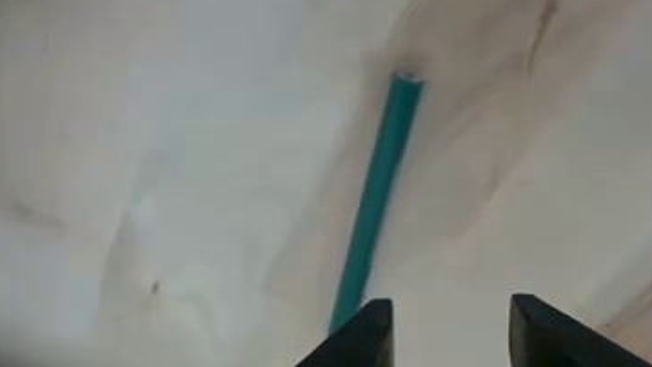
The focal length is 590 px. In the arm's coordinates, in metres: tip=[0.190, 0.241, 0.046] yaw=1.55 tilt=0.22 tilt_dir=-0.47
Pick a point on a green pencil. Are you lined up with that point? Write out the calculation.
Green pencil: pixel (375, 198)
Spot straight below the gripper: (453, 182)
Error right in the image ≈ -0.022 m
Error up in the image ≈ -0.005 m
Image right, in the arm's axes = (cos(yaw), sin(yaw)) = (cos(1.55), sin(1.55)) = (0.021, 1.000)
Image up, in the arm's axes = (-sin(yaw), cos(yaw)) = (-1.000, 0.021)
Move = error right × image right + error up × image up = -0.022 × (0.021, 1.000) + (-0.005) × (-1.000, 0.021) = (0.005, -0.022) m
Target = tip + move = (0.190, 0.241) + (0.005, -0.022) = (0.195, 0.219) m
Distance to move = √(0.005² + (-0.022)²) = 0.023 m
Lined up (within 0.02 m)? 0.023 ≥ 0.02, so no
